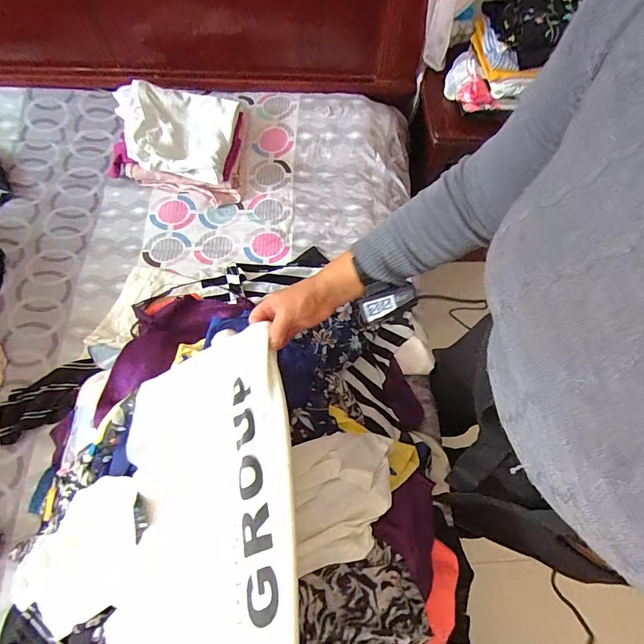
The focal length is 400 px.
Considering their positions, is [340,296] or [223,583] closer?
[223,583]

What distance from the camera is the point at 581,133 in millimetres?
214

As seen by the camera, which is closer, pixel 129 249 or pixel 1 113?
pixel 129 249

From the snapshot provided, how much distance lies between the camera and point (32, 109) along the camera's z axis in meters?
1.036

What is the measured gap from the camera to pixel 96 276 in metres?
0.860

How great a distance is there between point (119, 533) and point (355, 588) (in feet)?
1.009

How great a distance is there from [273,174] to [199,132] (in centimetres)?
19.0

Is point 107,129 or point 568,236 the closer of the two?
point 568,236

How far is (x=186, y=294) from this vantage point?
82.9 cm

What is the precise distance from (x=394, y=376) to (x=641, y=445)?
61.9cm

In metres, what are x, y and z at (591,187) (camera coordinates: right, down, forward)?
(0.133, -0.067, 0.198)

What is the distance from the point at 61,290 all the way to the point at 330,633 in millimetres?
794

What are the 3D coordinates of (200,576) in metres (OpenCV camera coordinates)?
(-0.130, 0.273, 0.428)

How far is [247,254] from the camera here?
0.882 meters

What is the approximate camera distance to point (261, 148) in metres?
0.963

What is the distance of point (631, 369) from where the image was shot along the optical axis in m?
0.172

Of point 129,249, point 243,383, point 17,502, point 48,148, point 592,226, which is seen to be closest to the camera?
point 592,226

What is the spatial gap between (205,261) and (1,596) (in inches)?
26.14

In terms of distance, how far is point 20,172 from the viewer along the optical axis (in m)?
0.981

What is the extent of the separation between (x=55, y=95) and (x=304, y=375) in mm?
1036

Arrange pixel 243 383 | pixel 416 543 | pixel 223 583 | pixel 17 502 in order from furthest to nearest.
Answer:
pixel 17 502 → pixel 416 543 → pixel 243 383 → pixel 223 583

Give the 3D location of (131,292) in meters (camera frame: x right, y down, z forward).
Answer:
(-0.397, -0.061, 0.830)

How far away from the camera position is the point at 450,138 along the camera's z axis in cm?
91.2
